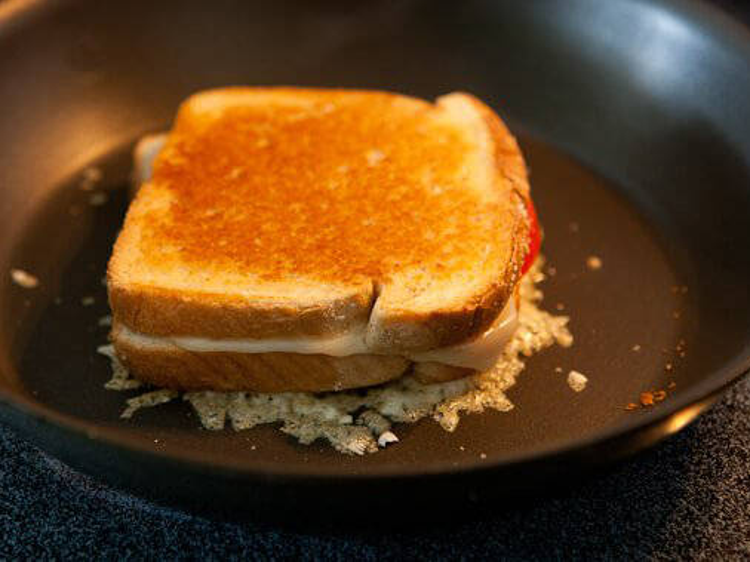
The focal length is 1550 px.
**Question:** What size is the melted cheese along its longest edge? Tell me briefly.
**Answer:** Roughly 0.108 meters at its longest.

